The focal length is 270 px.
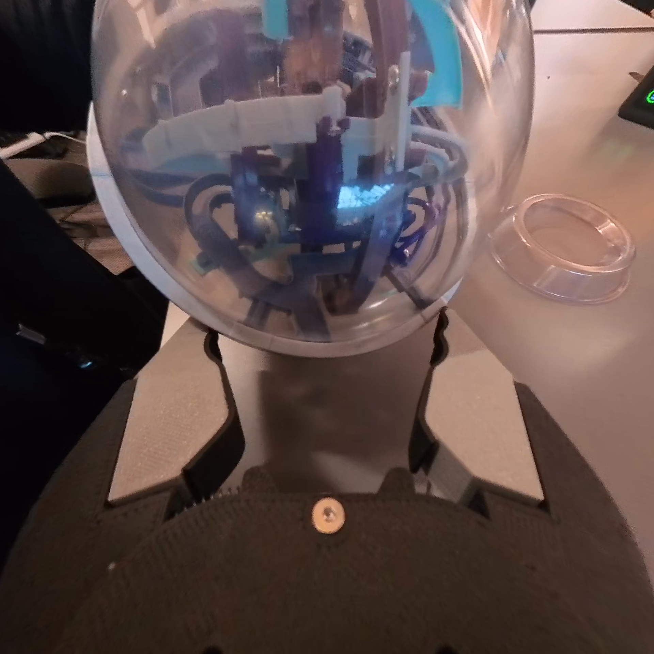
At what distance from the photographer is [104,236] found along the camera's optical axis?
125.7 cm

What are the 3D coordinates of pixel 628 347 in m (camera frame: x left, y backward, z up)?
(-0.207, -0.189, -0.014)

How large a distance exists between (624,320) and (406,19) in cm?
24.8

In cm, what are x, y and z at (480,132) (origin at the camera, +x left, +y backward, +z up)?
(-4.3, -7.6, 5.4)

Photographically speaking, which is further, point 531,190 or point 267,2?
point 531,190

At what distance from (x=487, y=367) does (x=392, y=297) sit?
38 mm

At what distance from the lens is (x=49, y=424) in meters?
0.194

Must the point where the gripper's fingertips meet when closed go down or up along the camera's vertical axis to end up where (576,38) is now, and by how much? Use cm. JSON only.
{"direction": "up", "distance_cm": 45.9}

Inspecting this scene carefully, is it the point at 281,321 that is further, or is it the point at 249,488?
the point at 281,321

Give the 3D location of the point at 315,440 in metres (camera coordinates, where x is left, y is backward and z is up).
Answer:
(0.007, -0.158, -0.065)

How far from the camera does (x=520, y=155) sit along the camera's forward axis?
9.4 cm

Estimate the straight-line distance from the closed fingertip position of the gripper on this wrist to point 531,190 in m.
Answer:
0.260

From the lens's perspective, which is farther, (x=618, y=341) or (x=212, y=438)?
(x=618, y=341)

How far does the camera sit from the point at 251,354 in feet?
0.598

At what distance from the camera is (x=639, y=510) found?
143 mm

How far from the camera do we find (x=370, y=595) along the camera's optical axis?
0.135 feet

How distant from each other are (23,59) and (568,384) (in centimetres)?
47.4

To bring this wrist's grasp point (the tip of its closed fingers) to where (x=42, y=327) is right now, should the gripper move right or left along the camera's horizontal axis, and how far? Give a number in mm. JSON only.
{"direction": "left", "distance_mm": 207}

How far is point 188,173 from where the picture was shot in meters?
0.072

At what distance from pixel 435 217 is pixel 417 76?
0.034m

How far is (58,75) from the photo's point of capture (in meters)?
0.233

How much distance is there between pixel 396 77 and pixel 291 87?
0.025 meters

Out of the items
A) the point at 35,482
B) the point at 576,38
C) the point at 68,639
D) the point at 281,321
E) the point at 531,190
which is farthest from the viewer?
the point at 576,38

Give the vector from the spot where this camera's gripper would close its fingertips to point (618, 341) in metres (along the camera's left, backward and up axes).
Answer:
(-0.203, -0.038, -0.024)

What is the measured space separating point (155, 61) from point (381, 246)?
0.233 ft

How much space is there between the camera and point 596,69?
1.304 feet

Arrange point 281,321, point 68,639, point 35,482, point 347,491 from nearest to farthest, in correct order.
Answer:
point 68,639 → point 281,321 → point 347,491 → point 35,482
